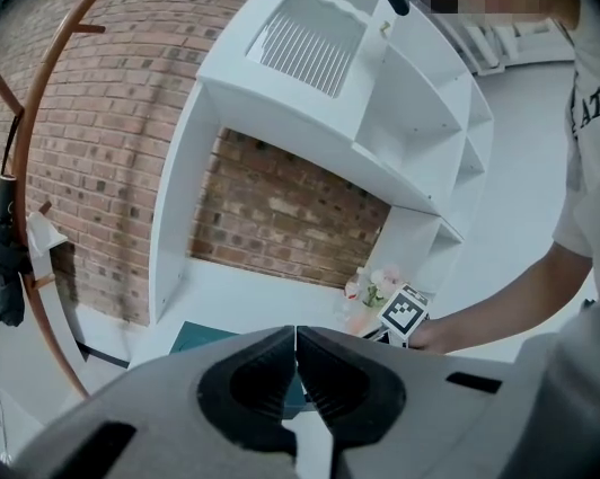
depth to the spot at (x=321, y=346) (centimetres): 8
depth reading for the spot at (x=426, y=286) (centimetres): 67
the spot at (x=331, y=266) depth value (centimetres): 77
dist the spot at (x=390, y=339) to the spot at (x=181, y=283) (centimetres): 59
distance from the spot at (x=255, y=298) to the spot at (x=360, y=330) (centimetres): 41
